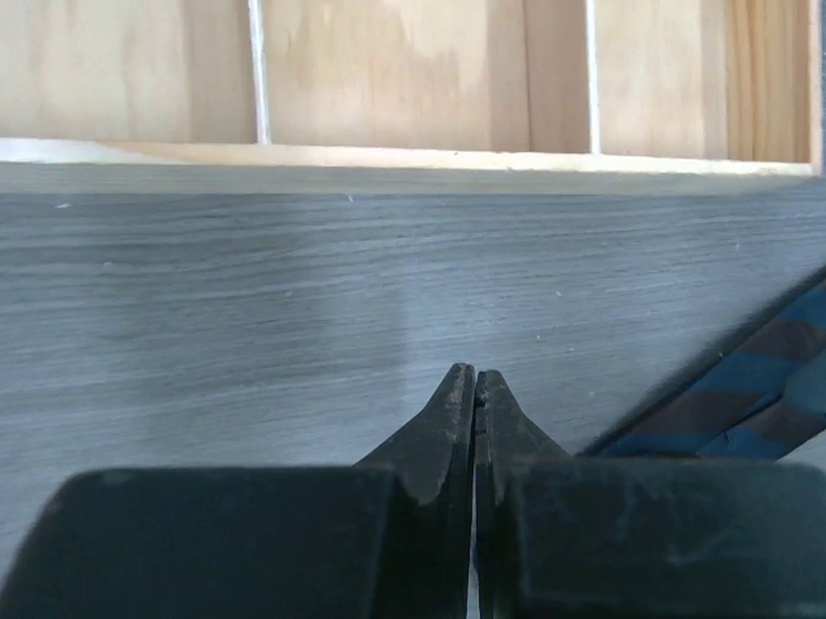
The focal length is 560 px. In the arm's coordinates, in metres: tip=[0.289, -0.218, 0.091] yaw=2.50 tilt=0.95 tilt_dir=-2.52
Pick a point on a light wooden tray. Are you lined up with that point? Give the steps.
Light wooden tray: at (106, 96)
Where the gripper would land if lowered straight down: (398, 360)
Error right in the image ≈ -0.099 m
Error up in the image ≈ 0.089 m
Image right, in the arm's axes = (cos(yaw), sin(yaw)) = (cos(2.50), sin(2.50)) = (-0.801, 0.598)
Image up, in the arm's axes = (-sin(yaw), cos(yaw)) = (-0.598, -0.801)
Move = error right · image right + error up · image up = -0.099 · (-0.801, 0.598) + 0.089 · (-0.598, -0.801) = (0.026, -0.130) m
Goal = tip + move = (0.289, -0.218) + (0.026, -0.130) = (0.315, -0.348) m
Distance to move = √(0.026² + (-0.130)²) = 0.133 m
Lined up (within 0.02 m)? 0.133 ≥ 0.02, so no
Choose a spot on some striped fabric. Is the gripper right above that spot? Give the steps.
Striped fabric: at (764, 400)
Where the gripper would land if lowered straight down: (398, 360)
Error right in the image ≈ 0.187 m
Error up in the image ≈ -0.026 m
Image right, in the arm's axes = (cos(yaw), sin(yaw)) = (cos(2.50), sin(2.50)) = (-0.801, 0.598)
Image up, in the arm's axes = (-sin(yaw), cos(yaw)) = (-0.598, -0.801)
Move = error right · image right + error up · image up = 0.187 · (-0.801, 0.598) + (-0.026) · (-0.598, -0.801) = (-0.134, 0.133) m
Goal = tip + move = (0.289, -0.218) + (-0.134, 0.133) = (0.155, -0.085) m
Distance to move = √((-0.134)² + 0.133²) = 0.189 m
Lined up (within 0.02 m)? 0.189 ≥ 0.02, so no
